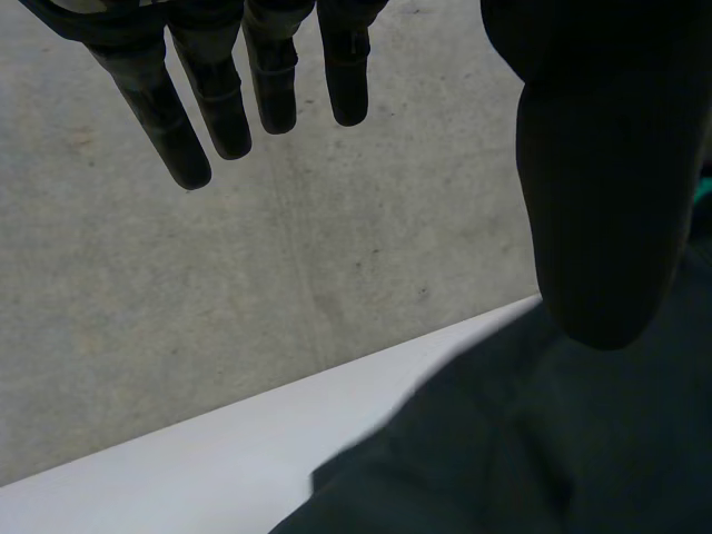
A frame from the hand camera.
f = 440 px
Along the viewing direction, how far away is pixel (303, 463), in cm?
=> That's 43.3 cm.
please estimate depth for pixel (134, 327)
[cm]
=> I'd estimate 59.8 cm.
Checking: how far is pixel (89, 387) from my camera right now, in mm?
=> Pixel (89, 387) sits about 579 mm away.
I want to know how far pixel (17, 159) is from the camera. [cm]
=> Looks like 54.0 cm.
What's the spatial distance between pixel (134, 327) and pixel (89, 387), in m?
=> The distance is about 0.095 m.
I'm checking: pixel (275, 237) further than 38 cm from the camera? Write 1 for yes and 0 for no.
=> 1
